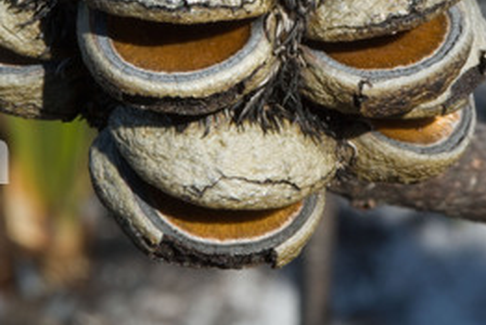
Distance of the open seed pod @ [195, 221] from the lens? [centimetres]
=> 25 centimetres
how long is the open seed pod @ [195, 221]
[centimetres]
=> 3 centimetres
